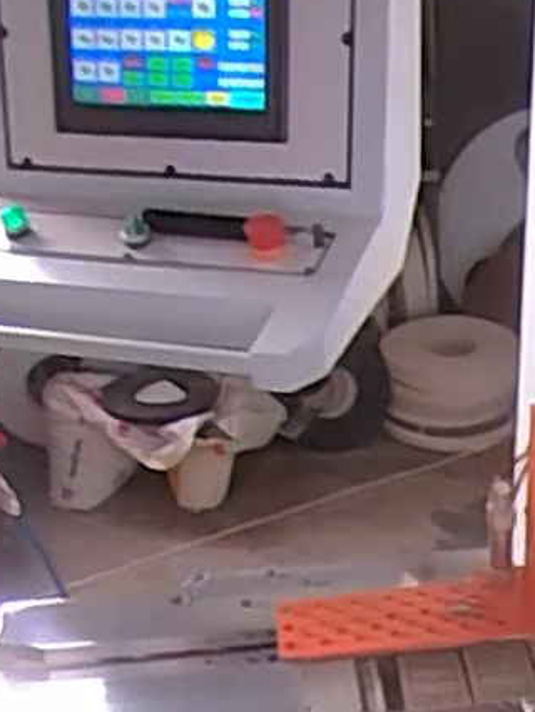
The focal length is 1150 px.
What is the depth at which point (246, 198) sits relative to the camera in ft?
3.90

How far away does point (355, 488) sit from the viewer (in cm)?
288.2

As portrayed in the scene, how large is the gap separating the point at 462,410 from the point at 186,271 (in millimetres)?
1927

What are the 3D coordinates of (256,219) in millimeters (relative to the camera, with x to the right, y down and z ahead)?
(-10, -130, 1126)

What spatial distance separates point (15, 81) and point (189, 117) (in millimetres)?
193

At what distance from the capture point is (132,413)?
9.070ft

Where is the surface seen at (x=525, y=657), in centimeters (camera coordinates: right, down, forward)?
(22.4, 26.1, 97.0)

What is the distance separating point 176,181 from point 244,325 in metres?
0.23

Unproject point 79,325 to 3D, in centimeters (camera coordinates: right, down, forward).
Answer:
(-18.1, -2.9, 112.8)

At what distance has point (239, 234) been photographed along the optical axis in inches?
44.82

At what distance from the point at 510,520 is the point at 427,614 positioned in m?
0.11

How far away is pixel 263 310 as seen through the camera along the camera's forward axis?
1.05 meters

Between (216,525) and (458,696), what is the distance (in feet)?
6.27

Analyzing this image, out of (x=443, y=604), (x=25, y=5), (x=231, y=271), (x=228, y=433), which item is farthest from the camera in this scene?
(x=228, y=433)

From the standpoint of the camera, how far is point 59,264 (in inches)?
46.47

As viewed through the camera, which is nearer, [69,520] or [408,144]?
[408,144]

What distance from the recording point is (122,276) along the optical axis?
1.15 metres

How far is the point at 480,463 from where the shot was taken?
2.82 metres

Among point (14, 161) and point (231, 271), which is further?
point (14, 161)

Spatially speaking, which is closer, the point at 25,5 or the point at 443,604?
the point at 443,604

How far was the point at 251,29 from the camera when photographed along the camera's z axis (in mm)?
1133

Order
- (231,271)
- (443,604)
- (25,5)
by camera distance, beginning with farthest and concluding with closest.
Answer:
(25,5), (231,271), (443,604)

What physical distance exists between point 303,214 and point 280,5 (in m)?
0.20
